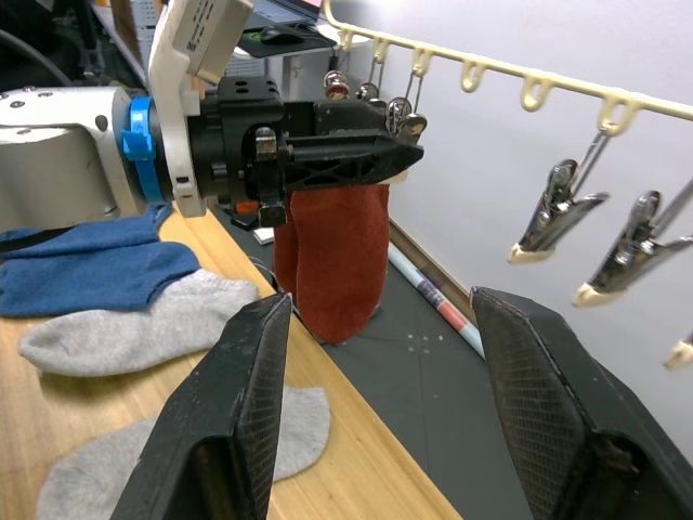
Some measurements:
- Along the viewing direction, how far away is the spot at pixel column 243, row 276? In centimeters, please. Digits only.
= 42.5
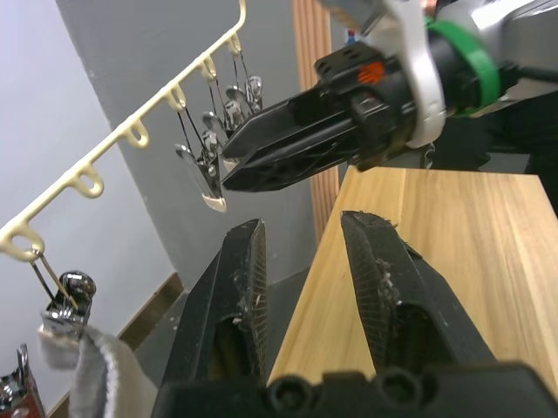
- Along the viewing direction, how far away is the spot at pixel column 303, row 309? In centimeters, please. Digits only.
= 37.8
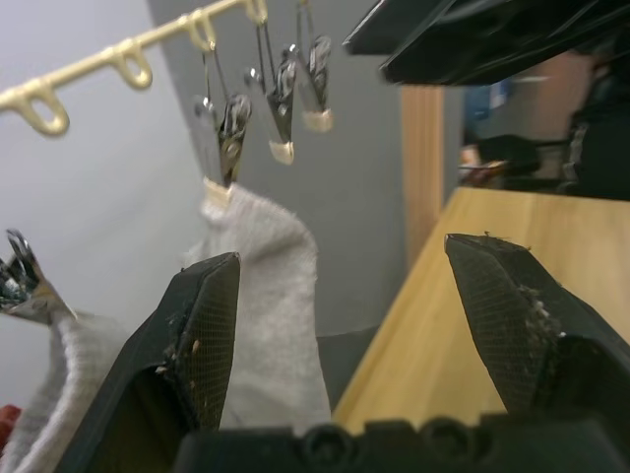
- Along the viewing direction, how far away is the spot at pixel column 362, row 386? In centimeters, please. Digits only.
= 31.4
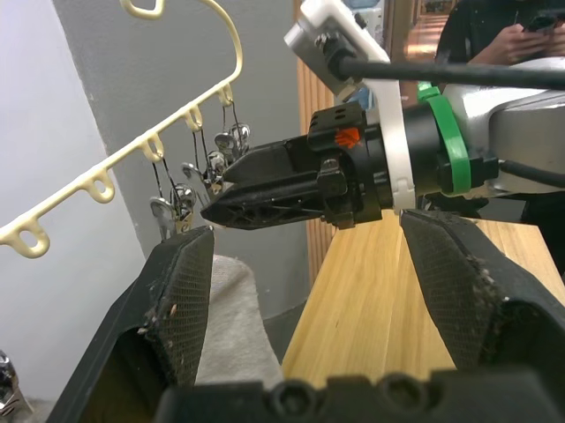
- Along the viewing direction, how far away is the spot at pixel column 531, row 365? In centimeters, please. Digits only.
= 6.2
